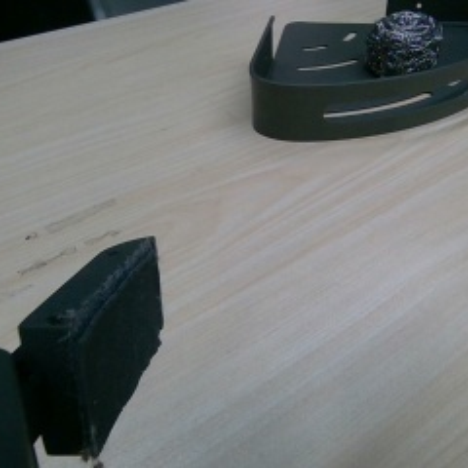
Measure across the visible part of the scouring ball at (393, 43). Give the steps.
Actual size ≈ 5.6 cm
Opposite edges: (367, 43), (439, 43)
Apparent size = 439 - 367 = 72 px
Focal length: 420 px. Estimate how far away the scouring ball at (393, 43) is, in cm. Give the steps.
Depth = focal length · actual size / apparent size = 420 · 5.6 / 72 = 32.7 cm
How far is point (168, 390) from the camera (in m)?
0.170
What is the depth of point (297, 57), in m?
0.381
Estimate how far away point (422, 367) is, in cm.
17.4
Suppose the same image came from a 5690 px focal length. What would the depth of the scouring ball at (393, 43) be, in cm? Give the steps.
Depth = focal length · actual size / apparent size = 5690 · 5.6 / 72 = 442.6 cm
